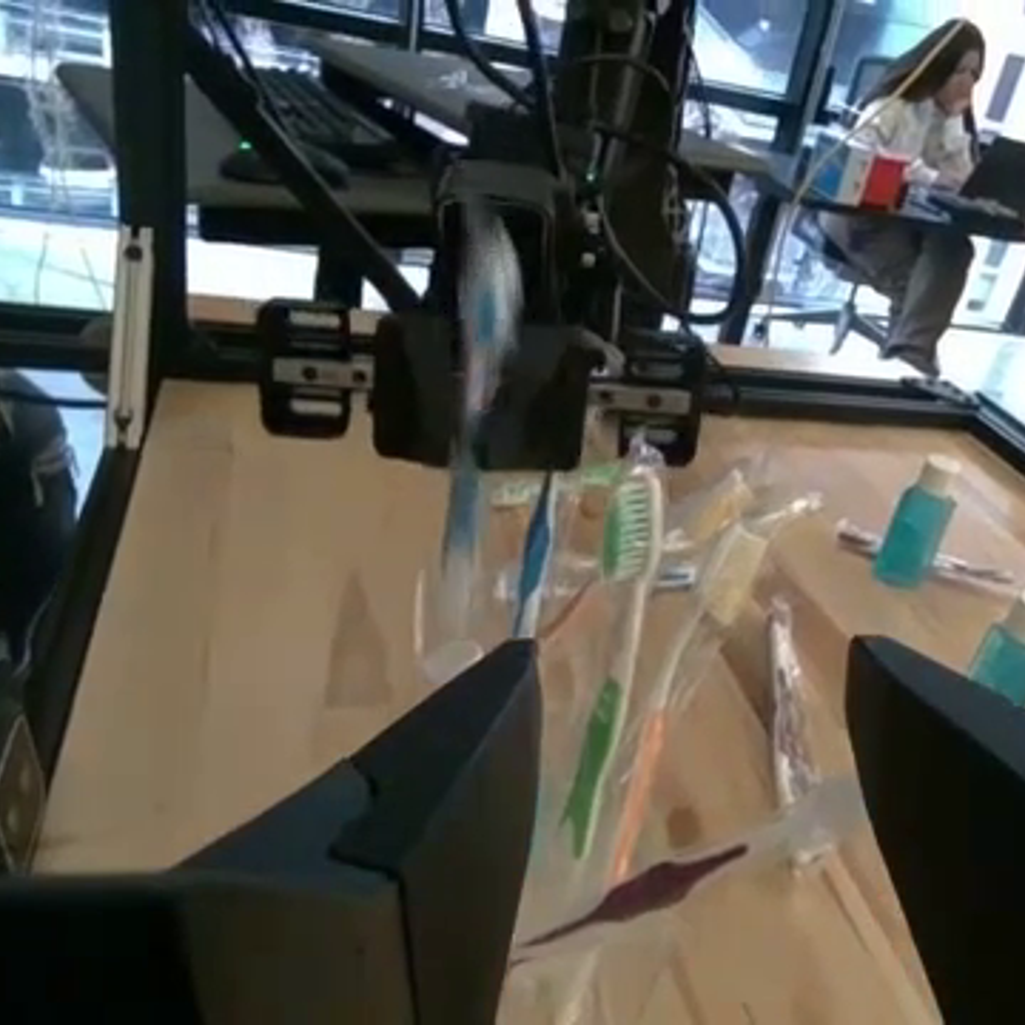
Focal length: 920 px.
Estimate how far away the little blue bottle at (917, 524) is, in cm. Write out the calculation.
Actual size ≈ 9.2 cm
Endpoints: (895, 584), (944, 456)
Size in pixels = √((944 - 895)² + (584 - 456)²) = 137 px
Distance = focal length × actual size / size in pixels = 920 × 9.2 / 137 = 61.8 cm
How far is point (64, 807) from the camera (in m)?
0.34
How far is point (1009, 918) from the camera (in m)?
0.07
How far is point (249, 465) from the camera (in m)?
0.58
